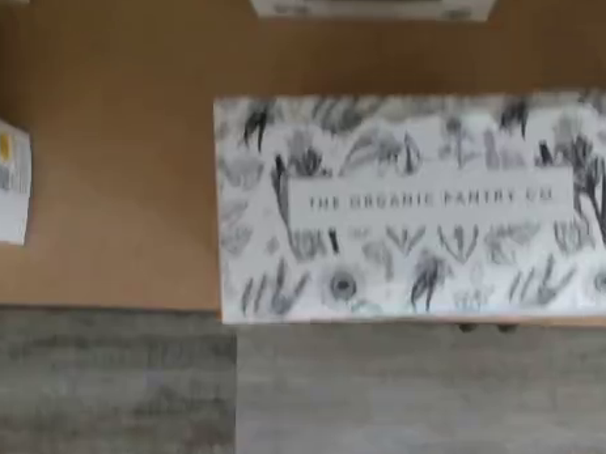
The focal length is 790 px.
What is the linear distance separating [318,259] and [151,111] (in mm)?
223

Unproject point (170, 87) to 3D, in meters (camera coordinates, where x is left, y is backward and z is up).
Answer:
(0.069, -0.414, 0.073)

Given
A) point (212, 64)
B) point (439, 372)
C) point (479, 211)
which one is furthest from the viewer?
point (439, 372)

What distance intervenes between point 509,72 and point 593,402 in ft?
0.647

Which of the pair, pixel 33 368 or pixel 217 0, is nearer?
pixel 217 0

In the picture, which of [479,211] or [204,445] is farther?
[204,445]

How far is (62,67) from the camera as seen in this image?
0.420 m

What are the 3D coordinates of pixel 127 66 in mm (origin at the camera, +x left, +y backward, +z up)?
(92, -417, 85)

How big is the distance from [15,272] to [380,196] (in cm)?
26.3

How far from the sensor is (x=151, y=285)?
0.409 m

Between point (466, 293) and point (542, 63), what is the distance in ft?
0.742

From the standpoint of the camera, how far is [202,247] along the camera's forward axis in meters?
0.407

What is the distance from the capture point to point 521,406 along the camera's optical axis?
1.511ft

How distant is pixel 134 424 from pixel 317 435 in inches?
4.37

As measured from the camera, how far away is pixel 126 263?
41.0cm

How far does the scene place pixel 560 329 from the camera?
463 millimetres

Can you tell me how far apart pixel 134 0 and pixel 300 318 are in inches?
10.24

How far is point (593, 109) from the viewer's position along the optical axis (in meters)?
0.211

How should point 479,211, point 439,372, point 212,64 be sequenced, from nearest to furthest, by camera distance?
point 479,211, point 212,64, point 439,372

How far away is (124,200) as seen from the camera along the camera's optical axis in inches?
16.21

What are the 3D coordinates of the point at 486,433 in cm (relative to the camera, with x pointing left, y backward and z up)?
(-10.7, -46.1, -12.0)

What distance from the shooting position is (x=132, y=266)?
1.344 feet

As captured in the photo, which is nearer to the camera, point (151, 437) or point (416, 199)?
point (416, 199)
